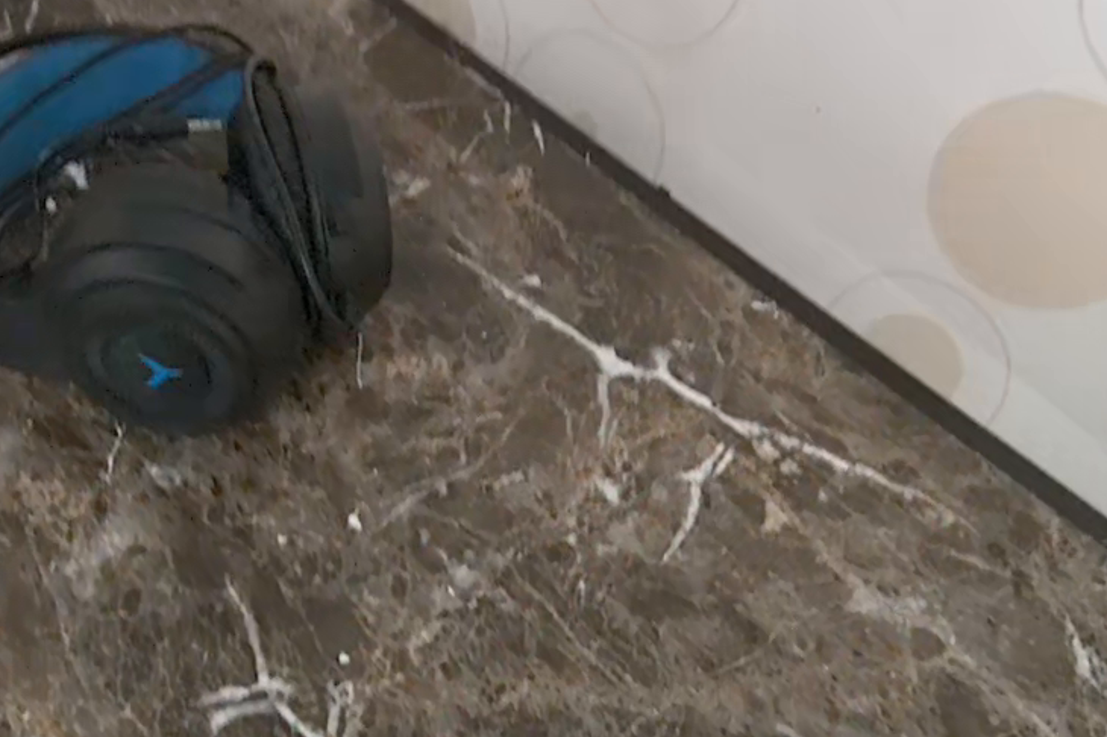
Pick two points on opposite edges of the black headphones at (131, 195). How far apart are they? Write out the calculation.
Real size ≈ 17.1 cm
Edge pixels: (126, 29), (138, 424)
Size in the image = sqrt((138 - 126)^2 + (424 - 29)^2) = 395 px
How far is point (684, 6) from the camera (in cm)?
52.0
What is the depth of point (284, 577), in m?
0.418
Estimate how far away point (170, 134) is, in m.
0.413
